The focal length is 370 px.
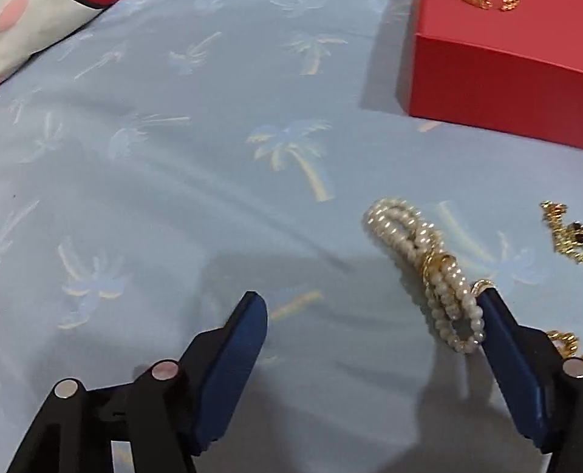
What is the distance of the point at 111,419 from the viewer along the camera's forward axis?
0.236 feet

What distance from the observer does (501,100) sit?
14.4cm

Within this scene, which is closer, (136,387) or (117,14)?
(136,387)

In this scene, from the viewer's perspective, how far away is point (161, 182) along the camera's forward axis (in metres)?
0.169

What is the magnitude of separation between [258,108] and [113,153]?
8.5cm

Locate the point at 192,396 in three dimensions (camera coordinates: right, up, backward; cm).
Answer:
(-2.3, -3.5, -7.6)

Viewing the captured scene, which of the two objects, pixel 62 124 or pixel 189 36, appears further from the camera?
pixel 189 36

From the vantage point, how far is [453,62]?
0.137 metres

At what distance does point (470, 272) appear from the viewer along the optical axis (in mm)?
126

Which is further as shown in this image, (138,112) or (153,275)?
(138,112)

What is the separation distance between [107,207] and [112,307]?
0.173 ft

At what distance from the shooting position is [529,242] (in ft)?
0.418

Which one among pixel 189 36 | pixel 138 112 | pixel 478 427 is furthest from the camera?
pixel 189 36

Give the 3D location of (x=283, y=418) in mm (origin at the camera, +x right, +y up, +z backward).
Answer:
(-5, -58, -110)

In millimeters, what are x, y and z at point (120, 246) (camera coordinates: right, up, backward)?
(-76, -6, -153)

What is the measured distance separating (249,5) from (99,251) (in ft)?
0.769

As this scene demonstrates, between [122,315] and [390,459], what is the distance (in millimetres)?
109

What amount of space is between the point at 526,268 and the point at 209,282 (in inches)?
4.77

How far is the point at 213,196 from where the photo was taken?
0.161 metres

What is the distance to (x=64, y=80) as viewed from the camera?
0.248 meters

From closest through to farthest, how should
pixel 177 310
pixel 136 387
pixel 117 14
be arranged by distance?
pixel 136 387, pixel 177 310, pixel 117 14

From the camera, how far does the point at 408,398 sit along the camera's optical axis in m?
0.107

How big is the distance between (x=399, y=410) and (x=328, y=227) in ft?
0.240
